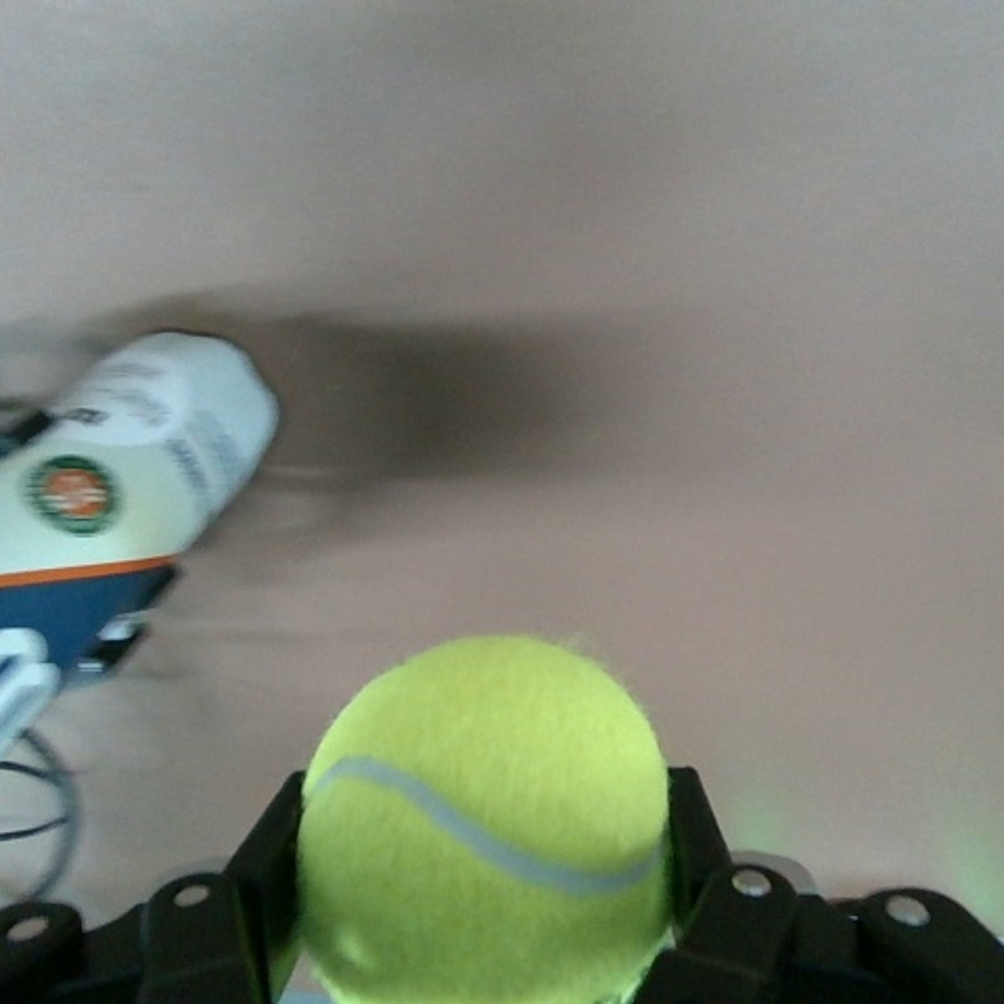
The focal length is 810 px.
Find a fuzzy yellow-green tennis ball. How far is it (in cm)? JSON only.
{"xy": [484, 820], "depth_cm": 11.7}
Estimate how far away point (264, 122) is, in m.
0.294
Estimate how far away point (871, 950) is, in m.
0.101
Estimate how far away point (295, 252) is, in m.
0.324
